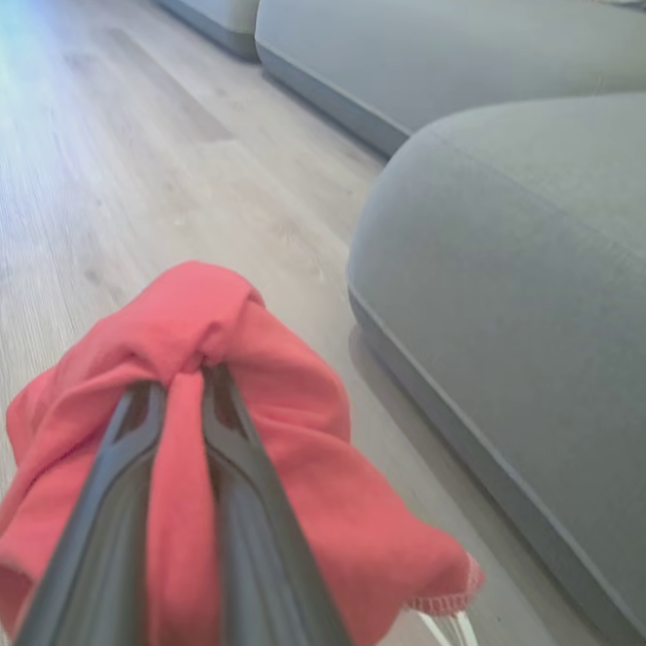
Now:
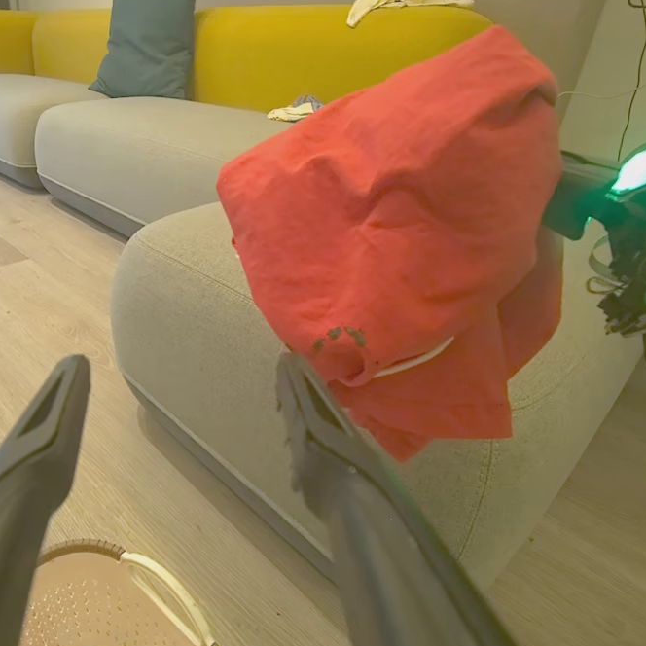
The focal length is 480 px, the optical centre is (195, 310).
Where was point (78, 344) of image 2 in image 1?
[285, 246]
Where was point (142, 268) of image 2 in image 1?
[438, 174]
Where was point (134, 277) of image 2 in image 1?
[420, 186]
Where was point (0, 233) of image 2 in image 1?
[206, 104]
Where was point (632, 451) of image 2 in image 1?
out of view
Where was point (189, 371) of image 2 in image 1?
[472, 321]
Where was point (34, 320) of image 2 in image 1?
[239, 208]
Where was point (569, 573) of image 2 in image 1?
out of view
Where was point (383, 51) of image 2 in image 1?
out of view
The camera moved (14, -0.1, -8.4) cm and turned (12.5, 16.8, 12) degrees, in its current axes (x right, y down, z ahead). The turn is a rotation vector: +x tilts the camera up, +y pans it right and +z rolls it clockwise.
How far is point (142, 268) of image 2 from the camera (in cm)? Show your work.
Same point in image 1: (438, 174)
Lens distortion: small
With the camera's turn undone = (438, 174) rotated by (-12.5, -16.8, -12) degrees = (256, 261)
Shift in x = 256 − 142 = 114 px
Pixels from centre = 256 − 195 = 61 px
Depth = (focal length × move right − pixels from centre × move ahead) ÷ shift = (480 × 14 − 61 × (-8.4)) ÷ 114 = (6720 − (-512.4)) ÷ 114 = 7232.4 ÷ 114 = 63.4 cm
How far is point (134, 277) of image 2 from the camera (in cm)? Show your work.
Same point in image 1: (420, 186)
Lens distortion: small
With the camera's turn undone = (420, 186) rotated by (-12.5, -16.8, -12) degrees = (244, 274)
Shift in x = 244 − 134 = 110 px
Pixels from centre = 244 − 195 = 49 px
Depth = (focal length × move right − pixels from centre × move ahead) ÷ shift = (480 × 14 − 49 × (-8.4)) ÷ 110 = (6720 − (-411.6)) ÷ 110 = 7131.6 ÷ 110 = 64.8 cm
